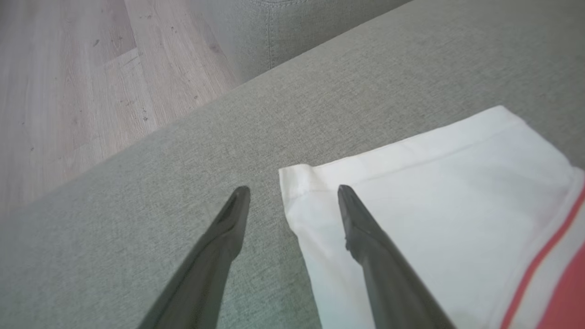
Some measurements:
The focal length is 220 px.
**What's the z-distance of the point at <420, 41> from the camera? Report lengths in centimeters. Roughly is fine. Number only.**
17

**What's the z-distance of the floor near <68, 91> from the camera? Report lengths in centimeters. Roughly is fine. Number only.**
72

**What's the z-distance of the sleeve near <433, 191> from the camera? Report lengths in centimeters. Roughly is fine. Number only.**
11

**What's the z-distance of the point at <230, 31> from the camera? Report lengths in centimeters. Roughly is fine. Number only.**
33

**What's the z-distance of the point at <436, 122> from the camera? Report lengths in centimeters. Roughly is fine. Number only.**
13

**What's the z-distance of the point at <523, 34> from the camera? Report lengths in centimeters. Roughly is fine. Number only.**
15

